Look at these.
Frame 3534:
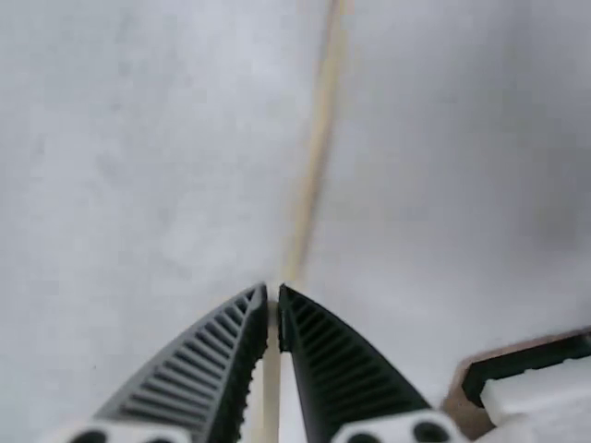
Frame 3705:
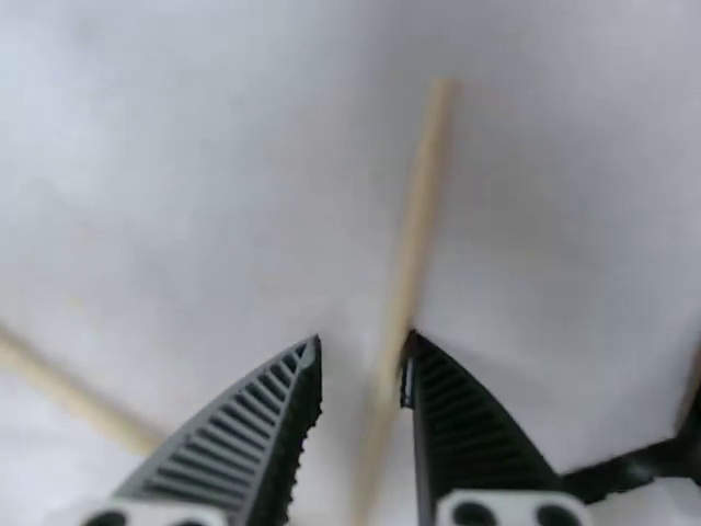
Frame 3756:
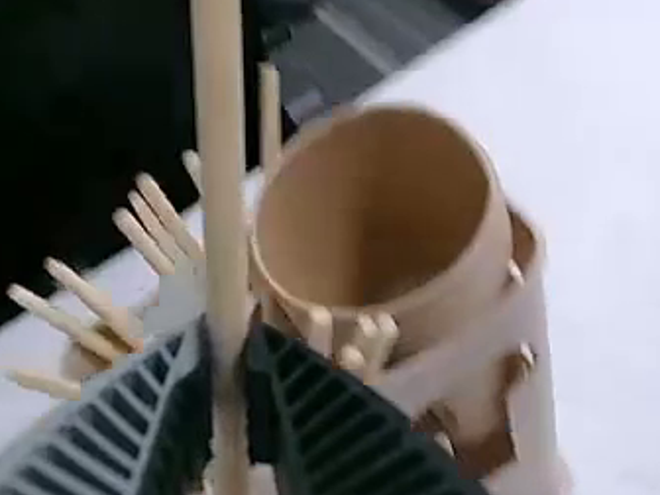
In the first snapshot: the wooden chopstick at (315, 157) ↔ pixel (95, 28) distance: 7.9 centimetres
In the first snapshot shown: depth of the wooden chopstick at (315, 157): 14.4 centimetres
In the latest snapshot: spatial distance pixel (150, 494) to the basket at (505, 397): 21.4 centimetres
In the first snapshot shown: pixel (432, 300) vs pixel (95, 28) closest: Pixel (95, 28)
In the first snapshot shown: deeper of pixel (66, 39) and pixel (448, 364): Pixel (448, 364)
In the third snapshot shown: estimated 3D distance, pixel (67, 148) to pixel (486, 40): 33.2 centimetres
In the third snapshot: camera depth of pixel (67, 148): 66.8 centimetres
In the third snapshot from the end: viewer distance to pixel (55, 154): 14.6 centimetres
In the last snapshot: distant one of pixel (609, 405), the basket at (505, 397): Pixel (609, 405)
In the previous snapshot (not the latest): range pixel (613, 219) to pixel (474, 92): 5.0 centimetres
